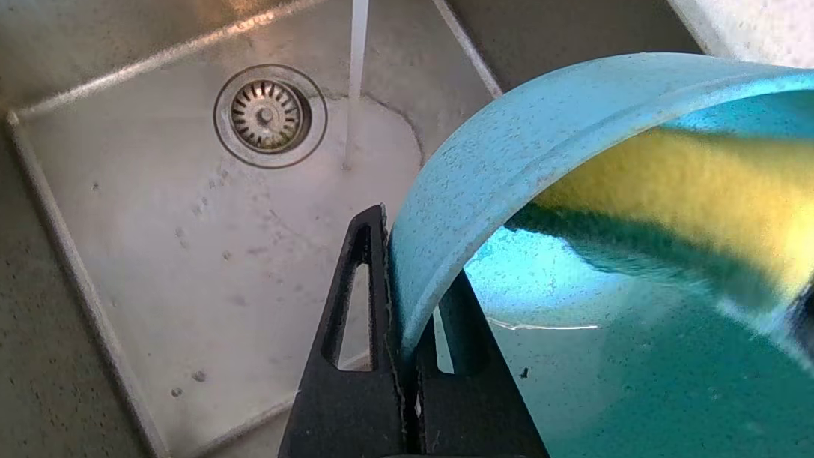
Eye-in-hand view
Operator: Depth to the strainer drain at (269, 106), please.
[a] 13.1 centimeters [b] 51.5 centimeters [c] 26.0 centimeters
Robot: [b]
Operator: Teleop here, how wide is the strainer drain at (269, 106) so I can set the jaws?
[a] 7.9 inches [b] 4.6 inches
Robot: [b]
